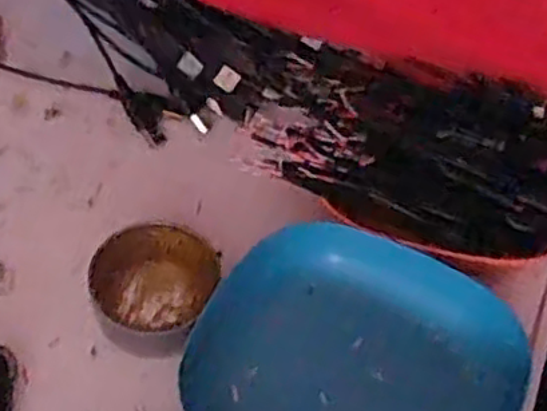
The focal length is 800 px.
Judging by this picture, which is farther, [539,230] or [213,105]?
[213,105]

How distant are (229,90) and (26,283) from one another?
0.536 ft

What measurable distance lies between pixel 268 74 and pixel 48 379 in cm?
22.0

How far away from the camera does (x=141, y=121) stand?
0.47 m

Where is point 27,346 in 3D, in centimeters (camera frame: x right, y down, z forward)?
(-12.2, 6.9, 38.2)

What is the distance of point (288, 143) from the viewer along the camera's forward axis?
16.32 inches

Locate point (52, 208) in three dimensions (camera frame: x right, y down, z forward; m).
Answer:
(-0.126, 0.001, 0.448)

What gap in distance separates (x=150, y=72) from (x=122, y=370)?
0.18m

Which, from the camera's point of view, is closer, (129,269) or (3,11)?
(129,269)

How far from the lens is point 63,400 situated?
349 millimetres

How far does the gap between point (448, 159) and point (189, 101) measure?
15.0cm

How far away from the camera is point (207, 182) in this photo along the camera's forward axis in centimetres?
46.1

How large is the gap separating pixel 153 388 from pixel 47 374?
0.175ft

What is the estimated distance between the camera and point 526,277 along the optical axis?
0.40 meters

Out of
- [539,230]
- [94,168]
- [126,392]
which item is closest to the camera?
[126,392]

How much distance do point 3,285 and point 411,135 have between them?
0.23 m

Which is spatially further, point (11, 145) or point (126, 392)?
point (11, 145)

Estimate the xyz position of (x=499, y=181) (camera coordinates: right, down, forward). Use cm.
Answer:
(11.1, -1.1, 42.3)

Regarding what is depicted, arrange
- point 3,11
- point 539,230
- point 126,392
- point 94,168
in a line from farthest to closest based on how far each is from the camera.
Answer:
point 3,11 → point 94,168 → point 539,230 → point 126,392

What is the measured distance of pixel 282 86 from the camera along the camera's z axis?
0.47 meters

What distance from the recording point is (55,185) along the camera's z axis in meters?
0.46

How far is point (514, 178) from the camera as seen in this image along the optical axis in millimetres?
423

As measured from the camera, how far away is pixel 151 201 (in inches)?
17.90
